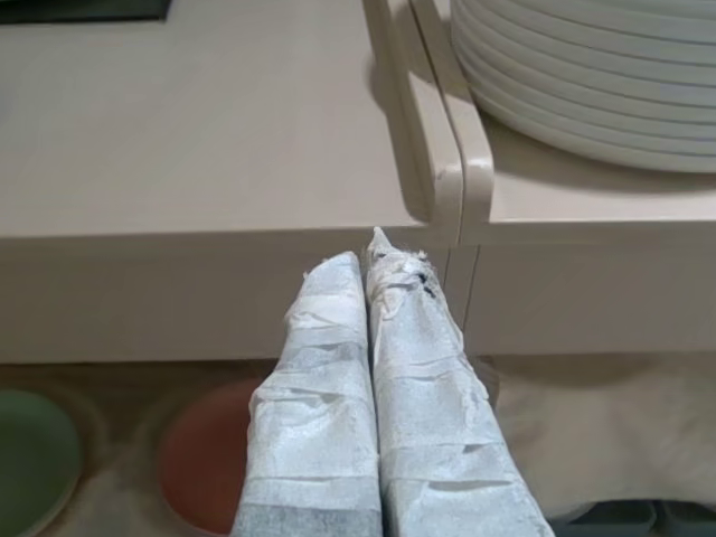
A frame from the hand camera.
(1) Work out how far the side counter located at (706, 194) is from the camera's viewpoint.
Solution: Approximately 37.1 centimeters.
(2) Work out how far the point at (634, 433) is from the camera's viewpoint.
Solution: Approximately 63.0 centimeters.
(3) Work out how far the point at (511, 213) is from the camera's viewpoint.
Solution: Approximately 35.4 centimeters.
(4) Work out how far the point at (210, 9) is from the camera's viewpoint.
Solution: Approximately 55.4 centimeters.
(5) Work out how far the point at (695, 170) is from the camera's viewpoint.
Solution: Approximately 37.4 centimeters.
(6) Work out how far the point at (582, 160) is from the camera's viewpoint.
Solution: Approximately 39.3 centimeters.
